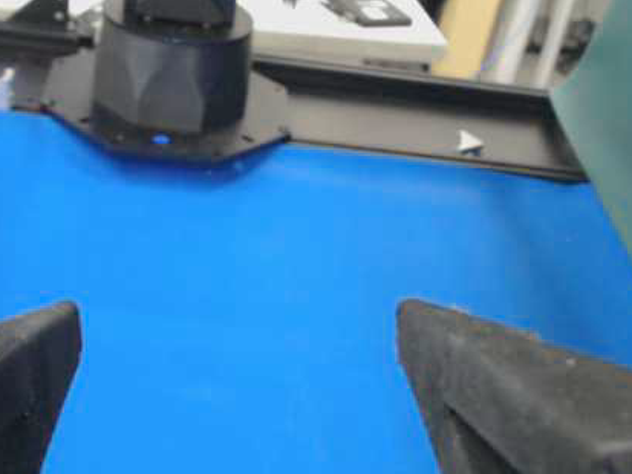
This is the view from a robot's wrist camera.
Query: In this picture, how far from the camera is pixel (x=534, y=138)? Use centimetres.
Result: 92 cm
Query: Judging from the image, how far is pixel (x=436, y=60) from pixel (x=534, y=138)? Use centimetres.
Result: 32 cm
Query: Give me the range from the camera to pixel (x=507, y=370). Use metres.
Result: 0.11 m
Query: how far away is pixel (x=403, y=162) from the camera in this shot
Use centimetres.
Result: 82 cm
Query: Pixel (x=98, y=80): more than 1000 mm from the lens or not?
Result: no
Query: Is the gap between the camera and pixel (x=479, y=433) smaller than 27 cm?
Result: yes
